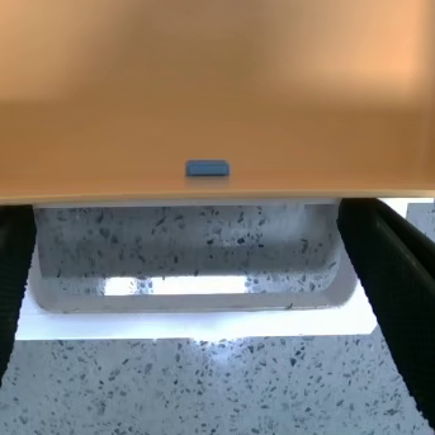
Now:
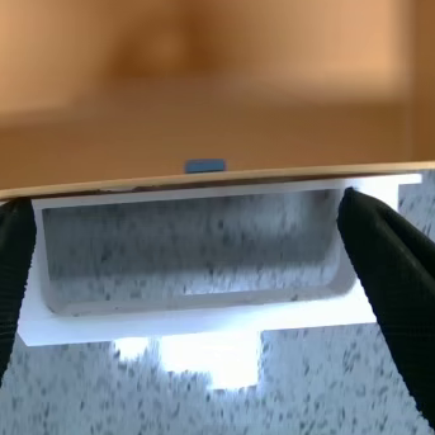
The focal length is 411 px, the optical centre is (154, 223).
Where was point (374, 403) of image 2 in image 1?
hidden
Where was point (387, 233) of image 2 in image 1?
on the gripper
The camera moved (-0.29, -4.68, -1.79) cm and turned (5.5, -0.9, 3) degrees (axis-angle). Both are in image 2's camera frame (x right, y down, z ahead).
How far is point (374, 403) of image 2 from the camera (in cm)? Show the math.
In image 1: hidden, so can't triangulate
Depth by eye ≈ 20.2 cm
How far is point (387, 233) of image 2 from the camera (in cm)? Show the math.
In image 1: it moves with the camera, so can't triangulate
Depth by eye ≈ 9.5 cm
